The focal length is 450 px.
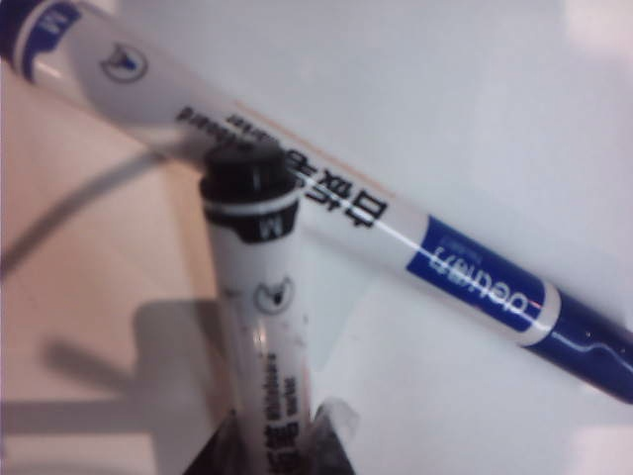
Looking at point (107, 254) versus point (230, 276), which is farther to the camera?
point (107, 254)

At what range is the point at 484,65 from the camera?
0.089m

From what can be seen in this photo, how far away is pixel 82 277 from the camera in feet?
0.336

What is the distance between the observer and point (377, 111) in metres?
0.091

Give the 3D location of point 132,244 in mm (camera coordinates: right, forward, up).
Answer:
(-42, 100, -2)

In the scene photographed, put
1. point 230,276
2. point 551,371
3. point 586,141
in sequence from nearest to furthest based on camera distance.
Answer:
point 230,276
point 586,141
point 551,371

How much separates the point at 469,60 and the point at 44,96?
0.084 metres

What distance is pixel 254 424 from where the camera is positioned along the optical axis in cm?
8.2

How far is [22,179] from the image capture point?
0.094 metres

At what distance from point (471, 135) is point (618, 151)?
0.032m

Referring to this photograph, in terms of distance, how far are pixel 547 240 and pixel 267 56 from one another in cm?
7.3

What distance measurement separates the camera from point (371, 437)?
0.121m

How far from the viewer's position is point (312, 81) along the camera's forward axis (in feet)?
0.292

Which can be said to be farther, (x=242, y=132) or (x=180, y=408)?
(x=180, y=408)

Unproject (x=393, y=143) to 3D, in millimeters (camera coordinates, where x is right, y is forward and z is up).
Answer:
(15, 94, 19)

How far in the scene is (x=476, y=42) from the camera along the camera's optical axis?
87 mm

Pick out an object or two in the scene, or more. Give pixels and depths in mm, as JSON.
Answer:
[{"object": "blue marker", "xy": [465, 272], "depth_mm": 93}]

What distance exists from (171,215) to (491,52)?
0.073m
